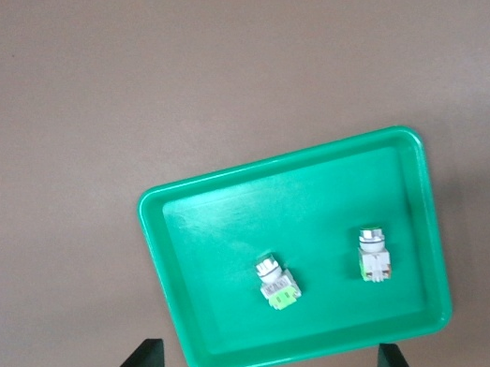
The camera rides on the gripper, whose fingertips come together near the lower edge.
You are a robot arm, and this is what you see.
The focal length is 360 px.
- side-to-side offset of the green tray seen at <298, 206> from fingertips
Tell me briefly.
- 15 mm to the right, approximately.
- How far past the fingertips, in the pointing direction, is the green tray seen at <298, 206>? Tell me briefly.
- 285 mm from the fingertips.
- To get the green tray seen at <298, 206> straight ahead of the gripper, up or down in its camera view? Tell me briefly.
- Up, toward the green tray seen at <298, 206>.
